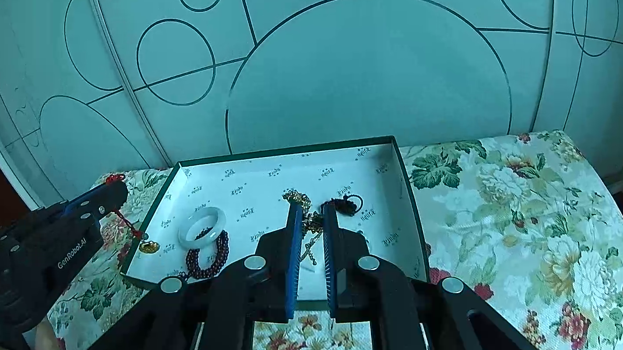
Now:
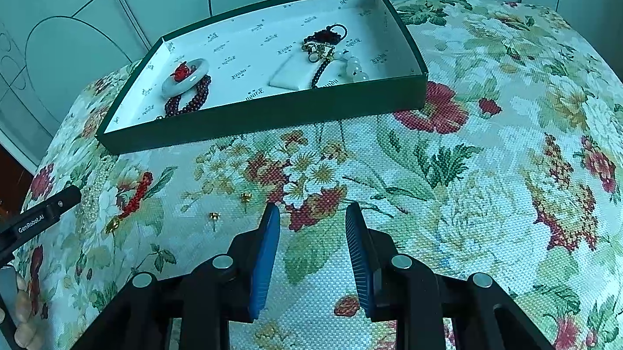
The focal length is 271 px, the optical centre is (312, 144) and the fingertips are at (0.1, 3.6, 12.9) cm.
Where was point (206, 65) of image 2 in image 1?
[224, 218]
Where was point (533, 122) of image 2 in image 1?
[519, 302]
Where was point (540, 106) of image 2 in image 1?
[531, 280]
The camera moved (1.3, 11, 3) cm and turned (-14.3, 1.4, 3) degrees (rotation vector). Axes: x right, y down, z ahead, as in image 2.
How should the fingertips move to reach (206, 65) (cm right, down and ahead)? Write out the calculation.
Same point in image 1: (224, 218)
Lens distortion: too large to triangulate
Depth ≈ 28.5 cm
Right of the camera ≈ -12.2 cm
Down from the camera ≈ -9.1 cm
From the fingertips = (right, down, depth) − fingertips = (-12.2, -9.1, 28.5) − (0.1, 3.6, 12.9) = (-12.3, -12.7, 15.6) cm
Is that point where the fingertips would close? no
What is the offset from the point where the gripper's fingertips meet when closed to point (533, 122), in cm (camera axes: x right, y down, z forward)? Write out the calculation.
Same point in image 1: (519, 302)
Lens distortion: too large to triangulate
Depth ≈ 16.9 cm
Right of the camera ≈ 18.3 cm
Down from the camera ≈ -1.8 cm
From the fingertips = (right, down, depth) − fingertips = (18.3, -1.8, 16.9) − (0.1, 3.6, 12.9) = (18.2, -5.4, 4.0) cm
Is that point where the fingertips would close? no
